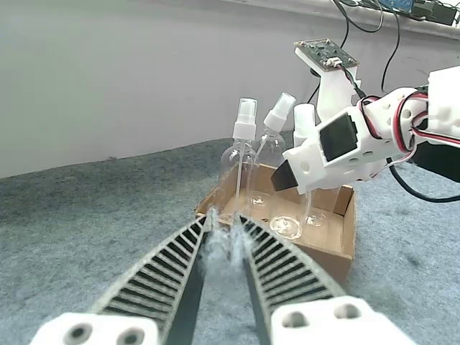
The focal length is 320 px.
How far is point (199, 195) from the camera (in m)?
0.43
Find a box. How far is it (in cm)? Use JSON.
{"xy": [331, 241], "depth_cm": 37.5}
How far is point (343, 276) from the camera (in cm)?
29.4
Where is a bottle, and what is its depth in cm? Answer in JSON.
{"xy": [238, 157], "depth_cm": 33.6}
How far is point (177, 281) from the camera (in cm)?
9.8
